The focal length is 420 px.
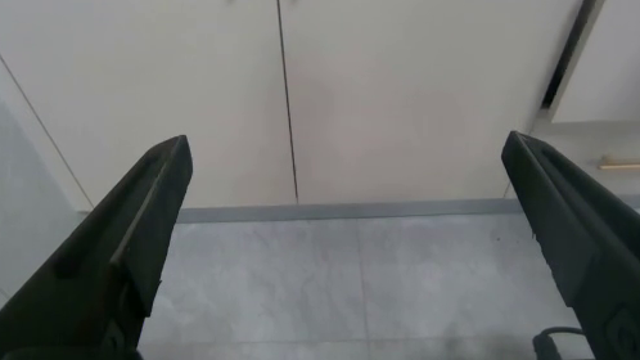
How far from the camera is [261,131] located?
0.693 m

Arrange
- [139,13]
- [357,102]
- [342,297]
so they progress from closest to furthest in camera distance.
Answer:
[139,13] → [357,102] → [342,297]

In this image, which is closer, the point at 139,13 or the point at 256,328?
the point at 139,13

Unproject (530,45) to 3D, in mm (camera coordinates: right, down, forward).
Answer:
(309, -198, 597)

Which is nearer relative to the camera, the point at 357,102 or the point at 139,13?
the point at 139,13

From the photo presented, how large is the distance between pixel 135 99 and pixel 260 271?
431 millimetres

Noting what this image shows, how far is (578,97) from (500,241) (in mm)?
356

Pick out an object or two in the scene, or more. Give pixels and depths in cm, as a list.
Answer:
- grey tiled floor [346, 278]: 86.3 cm

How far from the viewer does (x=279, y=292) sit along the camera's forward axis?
0.846 m

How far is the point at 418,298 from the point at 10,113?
2.542 ft

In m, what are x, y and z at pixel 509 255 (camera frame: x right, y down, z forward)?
(0.403, 0.159, 0.881)

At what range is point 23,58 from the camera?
0.557 metres

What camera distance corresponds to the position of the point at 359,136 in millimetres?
715

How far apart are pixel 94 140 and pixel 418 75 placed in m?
0.534

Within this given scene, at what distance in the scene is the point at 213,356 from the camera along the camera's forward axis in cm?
76.6

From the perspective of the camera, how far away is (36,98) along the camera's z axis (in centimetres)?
60.6

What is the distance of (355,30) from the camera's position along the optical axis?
56.6cm

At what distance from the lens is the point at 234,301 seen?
83.4 cm
